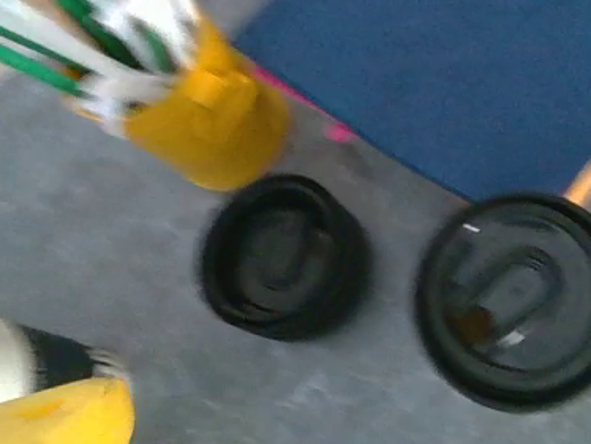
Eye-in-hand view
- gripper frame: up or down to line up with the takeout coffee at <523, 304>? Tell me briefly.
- Move down.
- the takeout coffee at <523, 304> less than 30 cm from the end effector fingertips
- Yes
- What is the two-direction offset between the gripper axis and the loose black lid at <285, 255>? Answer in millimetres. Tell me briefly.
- It's 59 mm to the left and 120 mm down.
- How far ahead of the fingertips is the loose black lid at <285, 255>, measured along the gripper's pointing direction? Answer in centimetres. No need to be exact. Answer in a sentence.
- Along the gripper's pointing direction, the loose black lid at <285, 255> lies ahead of the fingertips by 23 cm.
